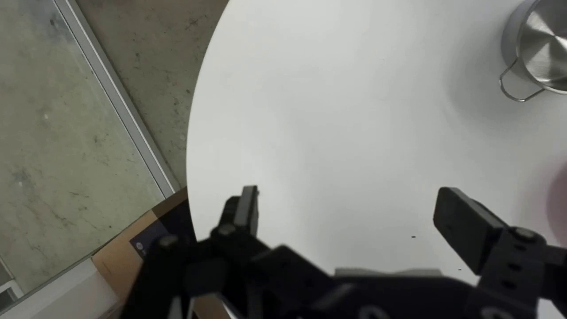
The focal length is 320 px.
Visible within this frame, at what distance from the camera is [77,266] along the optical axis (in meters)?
1.032

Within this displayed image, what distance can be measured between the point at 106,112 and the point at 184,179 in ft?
1.608

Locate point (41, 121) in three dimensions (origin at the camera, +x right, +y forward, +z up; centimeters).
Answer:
(-127.7, 171.6, 20.8)

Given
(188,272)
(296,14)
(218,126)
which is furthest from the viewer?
(218,126)

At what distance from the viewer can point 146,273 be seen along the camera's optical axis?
0.090m

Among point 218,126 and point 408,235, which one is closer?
point 408,235

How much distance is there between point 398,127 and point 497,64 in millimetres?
116

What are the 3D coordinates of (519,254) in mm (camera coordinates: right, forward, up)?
(73, 101, -29)

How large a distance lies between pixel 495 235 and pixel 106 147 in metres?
1.779

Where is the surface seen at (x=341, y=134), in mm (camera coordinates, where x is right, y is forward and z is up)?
(74, 415, 34)

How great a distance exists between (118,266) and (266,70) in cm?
83.6

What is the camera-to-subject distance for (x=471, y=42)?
1.115 feet

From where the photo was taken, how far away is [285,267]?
0.089 metres

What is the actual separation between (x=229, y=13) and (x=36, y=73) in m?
1.691

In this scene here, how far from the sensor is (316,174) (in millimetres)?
443

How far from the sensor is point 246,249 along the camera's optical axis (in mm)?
104

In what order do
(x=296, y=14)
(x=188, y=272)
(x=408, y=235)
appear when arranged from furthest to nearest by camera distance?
(x=408, y=235) > (x=296, y=14) > (x=188, y=272)

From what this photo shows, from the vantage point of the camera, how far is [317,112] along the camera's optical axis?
0.417 m

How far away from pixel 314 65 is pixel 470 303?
1.161ft

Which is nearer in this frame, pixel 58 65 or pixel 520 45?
pixel 520 45

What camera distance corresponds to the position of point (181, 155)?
1508 mm

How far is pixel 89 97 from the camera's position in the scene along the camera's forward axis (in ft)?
5.106

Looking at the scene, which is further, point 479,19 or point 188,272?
point 479,19
